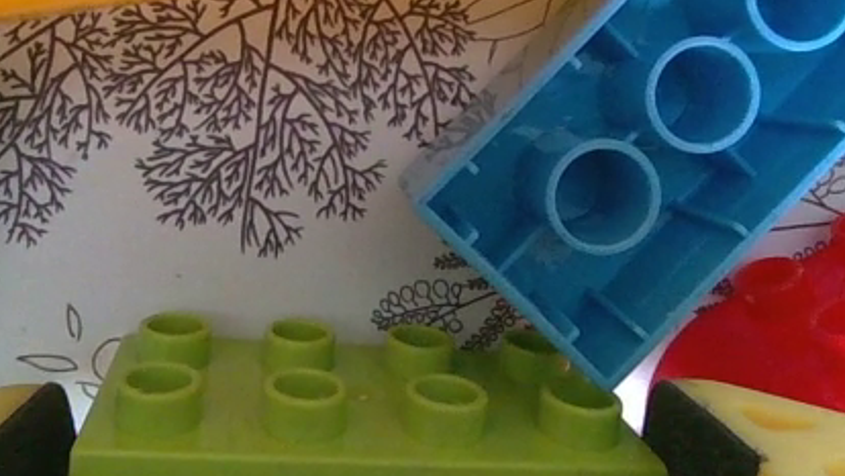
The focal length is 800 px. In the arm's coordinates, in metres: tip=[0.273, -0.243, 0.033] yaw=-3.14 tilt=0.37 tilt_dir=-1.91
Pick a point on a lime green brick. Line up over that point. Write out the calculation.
Lime green brick: at (370, 462)
Where the gripper would land: (360, 419)
Gap right in the image ≈ -0.001 m
Gap up in the image ≈ 0.001 m
Image right, in the arm's axes = (cos(yaw), sin(yaw)) = (cos(-3.14), sin(-3.14)) = (-1.000, -0.002)
Image up, in the arm's axes = (-sin(yaw), cos(yaw)) = (0.002, -1.000)
Move = gap right * image right + gap up * image up = -0.001 * (-1.000, -0.002) + 0.001 * (0.002, -1.000) = (0.001, -0.001) m
New position = tip + move = (0.273, -0.243) + (0.001, -0.001) = (0.274, -0.244) m
Distance to move = sqrt(0.001^2 + (-0.001)^2) = 0.001 m
Lined up before the move (within 0.02 m)? 0.001 < 0.02, so yes
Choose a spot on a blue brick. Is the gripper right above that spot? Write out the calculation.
Blue brick: at (707, 148)
Where the gripper would land: (360, 419)
Gap right in the image ≈ 0.039 m
Gap up in the image ≈ 0.032 m
Image right, in the arm's axes = (cos(yaw), sin(yaw)) = (cos(-3.14), sin(-3.14)) = (-1.000, -0.002)
Image up, in the arm's axes = (-sin(yaw), cos(yaw)) = (0.002, -1.000)
Move = gap right * image right + gap up * image up = 0.039 * (-1.000, -0.002) + 0.032 * (0.002, -1.000) = (-0.039, -0.032) m
New position = tip + move = (0.273, -0.243) + (-0.039, -0.032) = (0.234, -0.275) m
Distance to move = sqrt((-0.039)^2 + (-0.032)^2) = 0.050 m
Lined up (within 0.02 m)? 0.050 >= 0.02, so no
